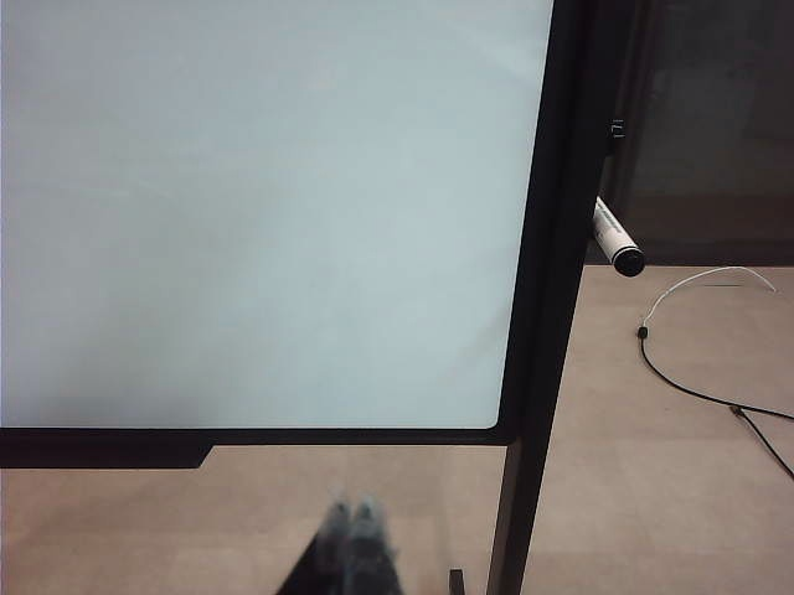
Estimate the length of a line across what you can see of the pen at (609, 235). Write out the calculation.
Actual size ≈ 4.4 cm
Edges: (593, 214), (638, 273)
Apparent size = √((638 − 593)² + (273 − 214)²) = 74 px
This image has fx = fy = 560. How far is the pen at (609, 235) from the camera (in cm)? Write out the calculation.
Distance = focal length × actual size / apparent size = 560 × 4.4 / 74 = 33.3 cm
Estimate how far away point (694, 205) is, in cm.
195.7
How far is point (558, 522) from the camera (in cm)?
111.7
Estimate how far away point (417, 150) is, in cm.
32.4
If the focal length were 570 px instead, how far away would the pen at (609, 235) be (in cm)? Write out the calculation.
Distance = focal length × actual size / apparent size = 570 × 4.4 / 74 = 33.9 cm
